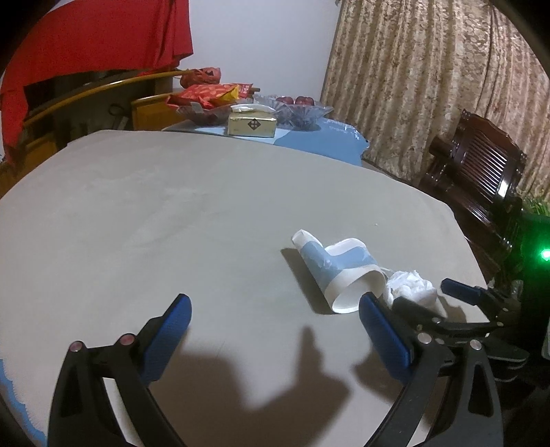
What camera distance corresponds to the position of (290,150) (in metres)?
0.435

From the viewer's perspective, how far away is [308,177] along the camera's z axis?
0.346 metres

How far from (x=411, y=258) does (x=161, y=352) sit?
0.280 meters

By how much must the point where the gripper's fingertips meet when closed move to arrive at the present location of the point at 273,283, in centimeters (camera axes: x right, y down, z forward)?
(-0.1, 0.9, 5.6)

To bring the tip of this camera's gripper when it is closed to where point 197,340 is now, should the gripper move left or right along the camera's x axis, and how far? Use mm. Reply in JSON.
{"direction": "left", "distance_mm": 58}

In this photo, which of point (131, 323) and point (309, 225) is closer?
point (131, 323)

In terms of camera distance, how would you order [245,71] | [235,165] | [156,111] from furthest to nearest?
1. [245,71]
2. [156,111]
3. [235,165]

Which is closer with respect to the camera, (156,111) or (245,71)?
(156,111)

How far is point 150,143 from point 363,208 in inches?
19.34

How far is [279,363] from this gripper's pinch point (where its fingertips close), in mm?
59

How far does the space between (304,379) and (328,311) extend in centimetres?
6.4

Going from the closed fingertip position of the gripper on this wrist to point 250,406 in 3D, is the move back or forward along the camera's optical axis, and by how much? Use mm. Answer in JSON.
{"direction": "back", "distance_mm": 24}

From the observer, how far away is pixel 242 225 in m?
0.238

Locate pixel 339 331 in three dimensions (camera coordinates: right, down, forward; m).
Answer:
(0.054, 0.081, 0.156)

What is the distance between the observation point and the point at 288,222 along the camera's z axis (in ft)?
0.829

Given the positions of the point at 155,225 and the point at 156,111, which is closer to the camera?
the point at 155,225

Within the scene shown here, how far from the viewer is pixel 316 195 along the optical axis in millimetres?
308

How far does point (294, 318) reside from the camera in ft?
0.533

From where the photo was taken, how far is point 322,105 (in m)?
0.646

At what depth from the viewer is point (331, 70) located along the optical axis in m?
1.792

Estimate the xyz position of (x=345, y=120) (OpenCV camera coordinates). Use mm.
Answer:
(769, -1248, 1974)

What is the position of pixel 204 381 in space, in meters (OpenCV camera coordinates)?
(-0.049, 0.102, 0.114)

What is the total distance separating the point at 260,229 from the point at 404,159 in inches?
81.54

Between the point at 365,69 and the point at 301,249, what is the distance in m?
2.331

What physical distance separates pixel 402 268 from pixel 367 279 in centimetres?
10.3

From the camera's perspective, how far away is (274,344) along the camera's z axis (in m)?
0.144

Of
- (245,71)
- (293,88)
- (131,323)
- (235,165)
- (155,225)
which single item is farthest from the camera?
(293,88)
